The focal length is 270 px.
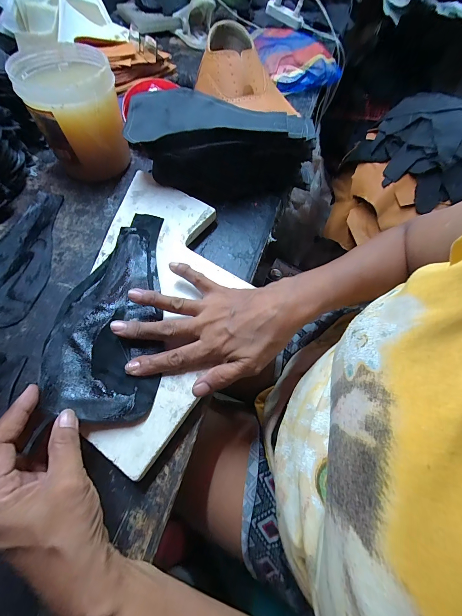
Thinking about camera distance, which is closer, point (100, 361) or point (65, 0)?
point (100, 361)

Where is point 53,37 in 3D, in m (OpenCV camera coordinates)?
(-0.346, -0.526, 0.529)

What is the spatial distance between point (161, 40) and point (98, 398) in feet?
2.762

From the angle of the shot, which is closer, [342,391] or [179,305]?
[342,391]

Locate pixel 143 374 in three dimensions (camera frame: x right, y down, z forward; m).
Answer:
(-0.082, 0.063, 0.258)

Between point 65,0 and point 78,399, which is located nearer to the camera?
point 78,399

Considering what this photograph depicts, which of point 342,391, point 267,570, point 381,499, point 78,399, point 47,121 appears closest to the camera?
point 381,499

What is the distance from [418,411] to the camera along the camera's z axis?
0.462 ft

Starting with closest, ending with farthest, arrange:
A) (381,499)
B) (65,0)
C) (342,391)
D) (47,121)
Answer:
1. (381,499)
2. (342,391)
3. (47,121)
4. (65,0)

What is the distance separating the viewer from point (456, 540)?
0.116m

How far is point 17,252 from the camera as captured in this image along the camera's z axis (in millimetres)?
354

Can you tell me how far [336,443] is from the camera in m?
0.169

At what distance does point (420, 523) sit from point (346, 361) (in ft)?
0.295

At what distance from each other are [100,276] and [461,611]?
1.150 ft

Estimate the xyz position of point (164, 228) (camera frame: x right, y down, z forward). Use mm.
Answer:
(-88, -104, 358)

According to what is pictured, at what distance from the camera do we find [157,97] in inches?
14.78

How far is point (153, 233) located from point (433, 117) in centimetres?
90.0

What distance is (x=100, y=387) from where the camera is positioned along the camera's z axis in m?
0.249

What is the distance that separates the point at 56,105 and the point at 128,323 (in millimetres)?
289

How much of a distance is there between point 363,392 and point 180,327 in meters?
0.165

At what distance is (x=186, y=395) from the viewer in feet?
0.848

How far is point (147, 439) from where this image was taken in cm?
24.0

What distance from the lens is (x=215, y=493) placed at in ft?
1.027
